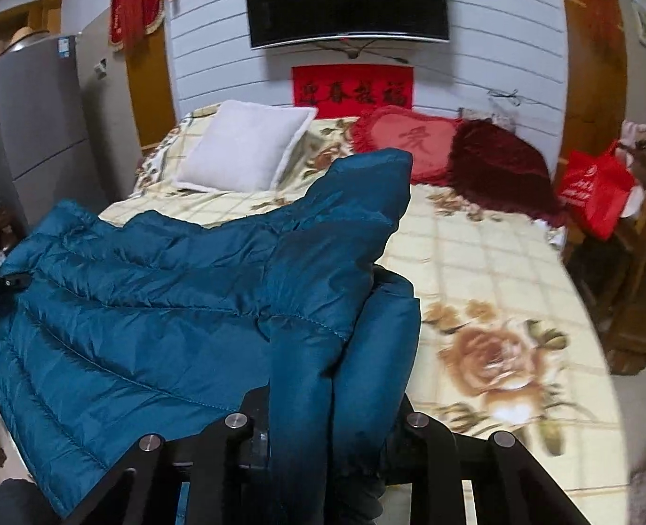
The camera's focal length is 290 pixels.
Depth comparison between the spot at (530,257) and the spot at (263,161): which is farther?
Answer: spot at (263,161)
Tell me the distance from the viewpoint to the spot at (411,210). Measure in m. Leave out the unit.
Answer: 0.71
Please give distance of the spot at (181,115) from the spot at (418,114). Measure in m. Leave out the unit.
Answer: 1.14
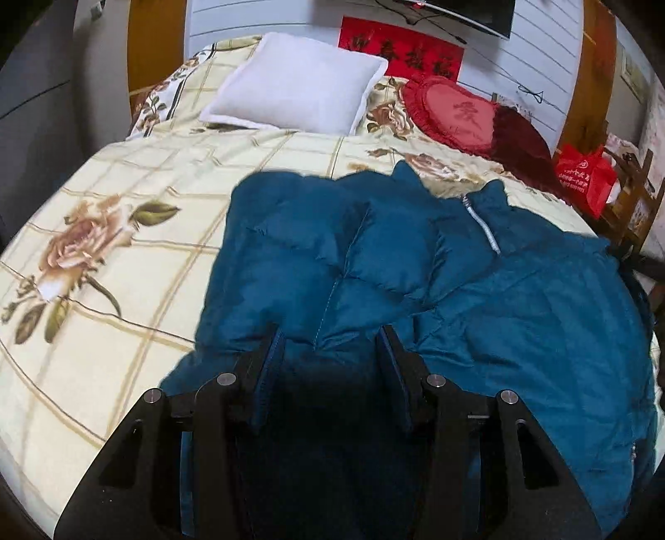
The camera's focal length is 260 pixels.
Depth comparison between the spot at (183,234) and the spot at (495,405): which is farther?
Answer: spot at (183,234)
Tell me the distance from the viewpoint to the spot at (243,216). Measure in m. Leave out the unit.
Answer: 0.16
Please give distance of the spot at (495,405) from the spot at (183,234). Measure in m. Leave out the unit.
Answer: 0.28
